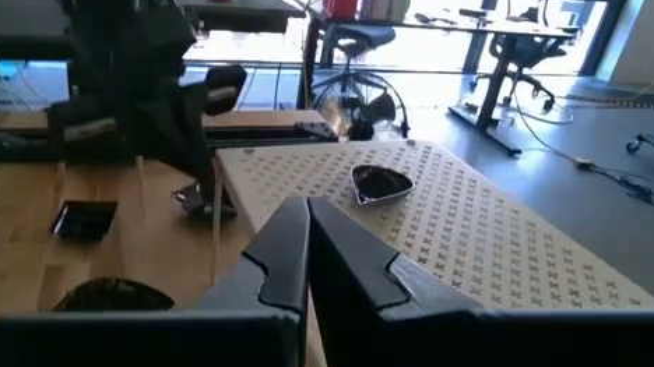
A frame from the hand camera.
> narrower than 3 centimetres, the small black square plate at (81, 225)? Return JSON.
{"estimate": false}
